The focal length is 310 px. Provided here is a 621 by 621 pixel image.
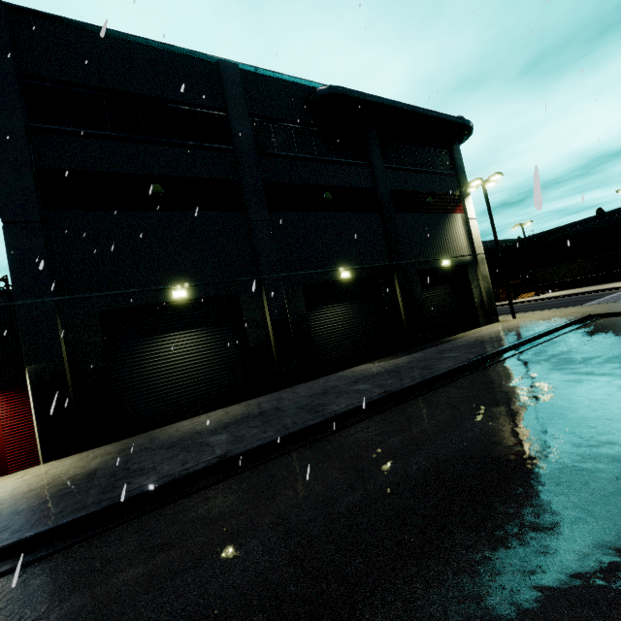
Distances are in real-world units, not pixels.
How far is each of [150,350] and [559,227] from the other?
2802 inches

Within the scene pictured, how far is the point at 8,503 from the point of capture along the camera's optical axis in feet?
22.2

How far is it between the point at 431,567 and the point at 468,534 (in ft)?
2.20

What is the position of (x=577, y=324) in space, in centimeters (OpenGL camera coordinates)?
(1337, -70, -1553)

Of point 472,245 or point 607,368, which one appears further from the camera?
point 472,245

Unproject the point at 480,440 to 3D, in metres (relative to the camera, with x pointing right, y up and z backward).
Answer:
(3.21, -2.44, -5.85)

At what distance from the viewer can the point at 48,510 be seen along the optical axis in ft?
19.6

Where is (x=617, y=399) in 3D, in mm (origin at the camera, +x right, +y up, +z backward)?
(6325, -1828, -6395)

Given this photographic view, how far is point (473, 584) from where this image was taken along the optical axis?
300 cm

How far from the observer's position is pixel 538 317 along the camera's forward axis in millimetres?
19703

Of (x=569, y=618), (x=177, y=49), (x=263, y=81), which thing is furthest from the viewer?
(x=263, y=81)

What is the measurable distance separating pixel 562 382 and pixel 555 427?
9.82ft

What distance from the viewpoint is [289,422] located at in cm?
842

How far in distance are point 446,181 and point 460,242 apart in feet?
13.9

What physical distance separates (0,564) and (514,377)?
1189 cm

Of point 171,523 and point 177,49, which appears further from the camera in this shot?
point 177,49

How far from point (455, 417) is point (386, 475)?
9.18ft

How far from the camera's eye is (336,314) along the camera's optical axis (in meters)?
15.7

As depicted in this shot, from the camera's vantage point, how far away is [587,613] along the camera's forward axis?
2.55 metres

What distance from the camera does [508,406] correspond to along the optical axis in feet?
23.6

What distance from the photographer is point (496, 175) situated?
20.7 metres

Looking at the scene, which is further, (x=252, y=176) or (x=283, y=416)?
(x=252, y=176)

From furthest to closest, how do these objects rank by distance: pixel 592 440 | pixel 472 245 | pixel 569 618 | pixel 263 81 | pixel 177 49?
pixel 472 245, pixel 263 81, pixel 177 49, pixel 592 440, pixel 569 618
